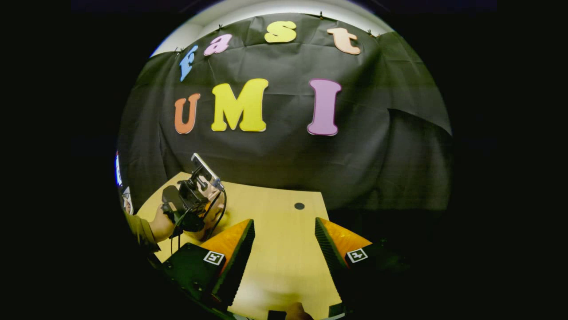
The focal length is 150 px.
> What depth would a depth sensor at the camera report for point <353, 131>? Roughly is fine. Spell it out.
sixty-nine centimetres
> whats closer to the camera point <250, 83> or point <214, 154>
point <250, 83>
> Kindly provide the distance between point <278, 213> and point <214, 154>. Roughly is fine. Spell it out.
fifty-three centimetres
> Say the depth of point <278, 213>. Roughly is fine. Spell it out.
sixty-eight centimetres
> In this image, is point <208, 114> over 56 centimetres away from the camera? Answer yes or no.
yes
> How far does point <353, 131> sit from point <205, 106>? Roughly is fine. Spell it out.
eighty-seven centimetres
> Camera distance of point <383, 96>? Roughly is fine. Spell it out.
fifty-eight centimetres
